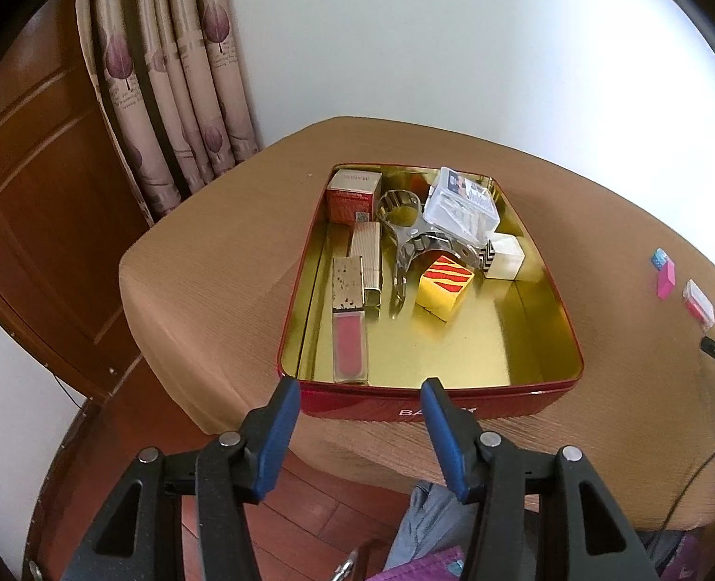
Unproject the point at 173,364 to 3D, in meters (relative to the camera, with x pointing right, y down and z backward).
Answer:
(-0.253, 0.099, -0.330)

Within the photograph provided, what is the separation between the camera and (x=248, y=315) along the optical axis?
229 mm

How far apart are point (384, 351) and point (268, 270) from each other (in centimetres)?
13.6

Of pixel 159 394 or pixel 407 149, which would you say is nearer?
pixel 407 149

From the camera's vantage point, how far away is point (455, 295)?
0.187 m

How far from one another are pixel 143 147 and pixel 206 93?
222 mm

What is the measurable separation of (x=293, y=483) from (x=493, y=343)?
2.101ft

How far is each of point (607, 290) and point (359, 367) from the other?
28.9cm

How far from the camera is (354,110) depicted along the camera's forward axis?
1.958ft

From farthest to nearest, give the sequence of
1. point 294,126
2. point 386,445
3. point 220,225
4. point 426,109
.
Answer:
point 294,126, point 426,109, point 220,225, point 386,445

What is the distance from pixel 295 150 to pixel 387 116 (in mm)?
258

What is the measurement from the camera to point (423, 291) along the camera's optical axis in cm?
20.6

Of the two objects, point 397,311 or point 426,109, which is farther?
point 426,109

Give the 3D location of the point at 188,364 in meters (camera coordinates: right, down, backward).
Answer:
(-0.184, 0.078, -0.268)

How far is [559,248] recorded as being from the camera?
27.7cm

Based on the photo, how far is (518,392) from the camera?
0.127 meters

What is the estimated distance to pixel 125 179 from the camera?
0.503m

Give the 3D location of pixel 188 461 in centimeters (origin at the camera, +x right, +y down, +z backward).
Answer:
(-5.1, 5.1, -6.5)

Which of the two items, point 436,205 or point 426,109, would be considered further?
point 426,109

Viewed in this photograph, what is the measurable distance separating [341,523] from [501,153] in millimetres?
864

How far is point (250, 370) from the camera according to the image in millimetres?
197

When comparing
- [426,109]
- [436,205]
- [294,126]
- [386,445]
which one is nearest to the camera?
[386,445]

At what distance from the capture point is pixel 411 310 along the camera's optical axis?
21.9cm
